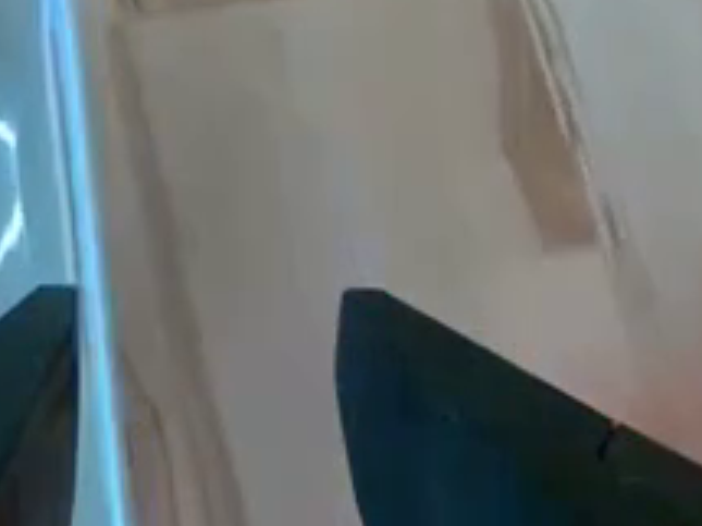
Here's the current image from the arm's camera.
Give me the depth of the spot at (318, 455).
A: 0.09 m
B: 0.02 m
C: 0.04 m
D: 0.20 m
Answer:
D
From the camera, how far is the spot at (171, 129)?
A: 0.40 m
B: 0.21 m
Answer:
B
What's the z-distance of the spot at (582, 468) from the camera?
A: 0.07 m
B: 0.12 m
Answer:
A
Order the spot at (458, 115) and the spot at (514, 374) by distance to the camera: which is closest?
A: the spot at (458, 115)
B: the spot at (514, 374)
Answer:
B
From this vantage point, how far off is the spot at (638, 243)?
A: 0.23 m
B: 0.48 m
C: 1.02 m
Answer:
A
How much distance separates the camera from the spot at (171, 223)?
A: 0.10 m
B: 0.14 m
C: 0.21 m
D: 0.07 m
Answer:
C
